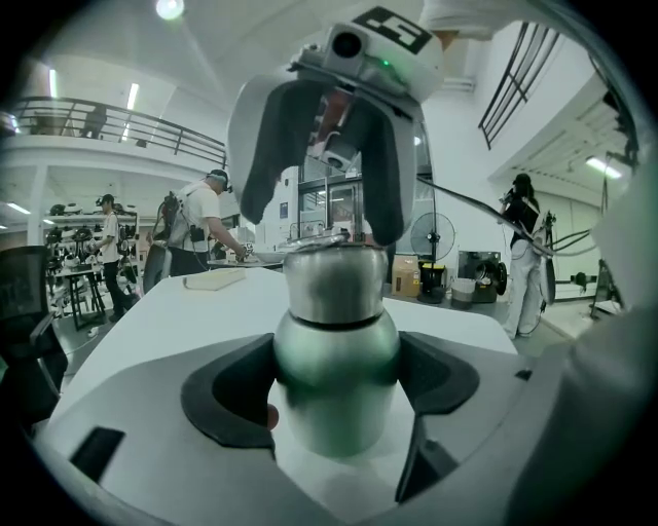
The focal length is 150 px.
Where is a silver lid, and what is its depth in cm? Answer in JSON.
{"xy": [334, 284], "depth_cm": 6.2}
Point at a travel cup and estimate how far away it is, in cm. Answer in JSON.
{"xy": [334, 369], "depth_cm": 6.0}
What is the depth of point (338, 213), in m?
3.696
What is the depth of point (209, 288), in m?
0.459
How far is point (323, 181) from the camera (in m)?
3.753
